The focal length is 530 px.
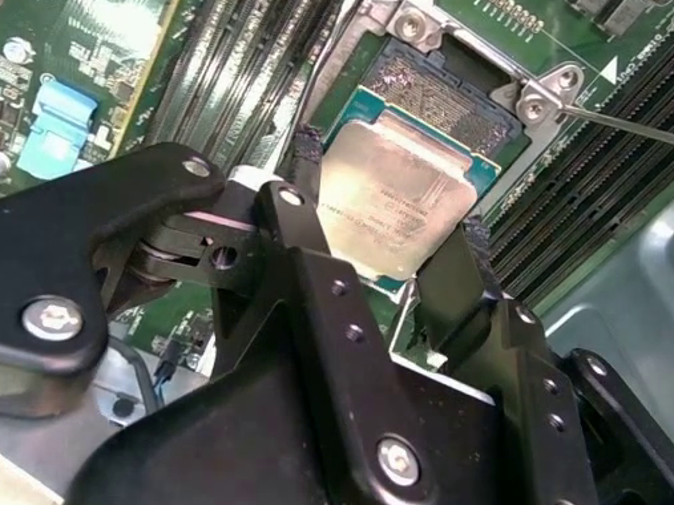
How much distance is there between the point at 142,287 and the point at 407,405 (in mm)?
56

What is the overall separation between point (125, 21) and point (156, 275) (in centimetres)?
9.6

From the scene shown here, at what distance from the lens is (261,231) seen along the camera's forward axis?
0.105m

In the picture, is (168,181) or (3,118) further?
(3,118)

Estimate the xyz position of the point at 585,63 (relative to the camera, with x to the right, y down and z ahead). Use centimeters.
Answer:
(7.5, -5.8, 15.8)

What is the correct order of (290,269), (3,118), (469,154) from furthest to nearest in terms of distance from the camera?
(3,118), (469,154), (290,269)

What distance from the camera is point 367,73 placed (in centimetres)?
16.0

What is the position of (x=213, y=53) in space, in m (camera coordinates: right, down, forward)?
(-0.037, -0.060, 0.157)

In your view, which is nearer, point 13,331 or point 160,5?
point 13,331

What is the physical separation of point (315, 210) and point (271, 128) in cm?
7.0

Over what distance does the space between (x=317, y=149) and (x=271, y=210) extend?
0.038 meters

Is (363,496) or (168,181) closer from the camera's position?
(363,496)

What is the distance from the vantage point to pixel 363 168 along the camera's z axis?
139 millimetres

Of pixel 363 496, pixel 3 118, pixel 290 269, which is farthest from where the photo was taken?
pixel 3 118

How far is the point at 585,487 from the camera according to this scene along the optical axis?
0.247 feet

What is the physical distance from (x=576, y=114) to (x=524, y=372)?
9.4 centimetres

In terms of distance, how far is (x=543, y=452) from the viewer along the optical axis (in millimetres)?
77

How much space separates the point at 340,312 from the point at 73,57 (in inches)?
5.34

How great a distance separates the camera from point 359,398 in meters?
0.067

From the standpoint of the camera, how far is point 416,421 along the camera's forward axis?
0.227 ft

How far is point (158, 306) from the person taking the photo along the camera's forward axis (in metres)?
0.223

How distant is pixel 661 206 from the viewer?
0.186 metres

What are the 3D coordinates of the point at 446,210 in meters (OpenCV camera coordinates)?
(0.030, -0.012, 0.146)
